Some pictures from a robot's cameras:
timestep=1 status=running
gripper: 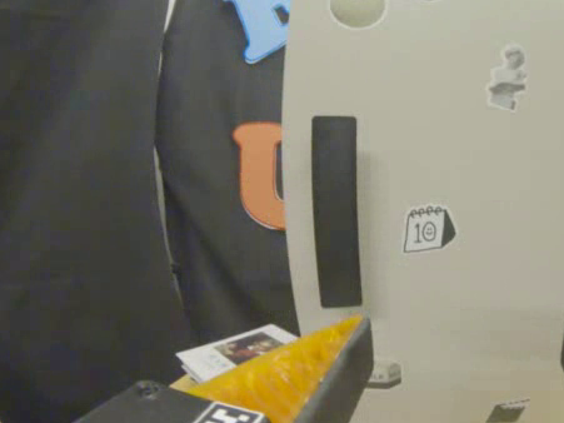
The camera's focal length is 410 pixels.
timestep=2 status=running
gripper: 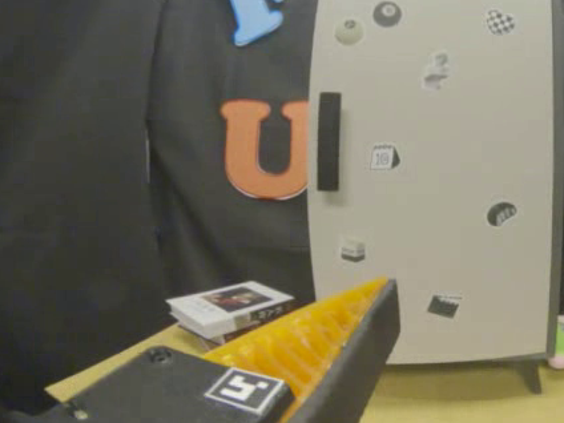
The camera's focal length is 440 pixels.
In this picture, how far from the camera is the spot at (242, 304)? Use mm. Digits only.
1008
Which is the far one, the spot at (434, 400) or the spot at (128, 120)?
spot at (128, 120)
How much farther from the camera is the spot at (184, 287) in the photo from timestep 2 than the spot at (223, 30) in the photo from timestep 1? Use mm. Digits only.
415
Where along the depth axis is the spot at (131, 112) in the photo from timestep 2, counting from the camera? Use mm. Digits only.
1364
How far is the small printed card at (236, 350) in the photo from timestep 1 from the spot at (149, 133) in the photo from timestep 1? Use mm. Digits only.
732
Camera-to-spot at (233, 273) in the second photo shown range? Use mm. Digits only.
1434
